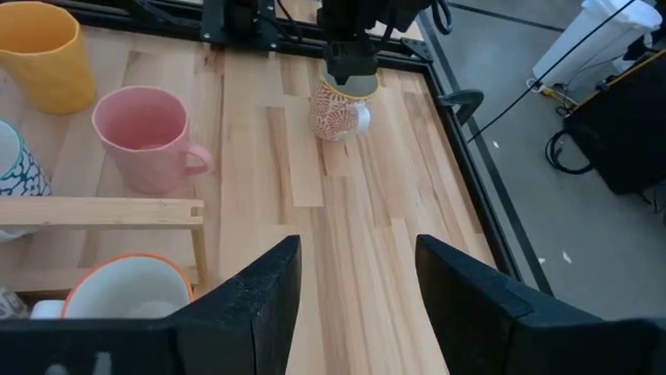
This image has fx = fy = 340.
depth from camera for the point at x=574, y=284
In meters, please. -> roughly 1.631 meters
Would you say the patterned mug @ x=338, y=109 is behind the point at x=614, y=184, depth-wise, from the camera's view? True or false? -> false
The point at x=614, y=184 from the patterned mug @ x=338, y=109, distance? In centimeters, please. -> roughly 237.4 centimeters
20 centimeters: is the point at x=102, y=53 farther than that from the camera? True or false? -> true
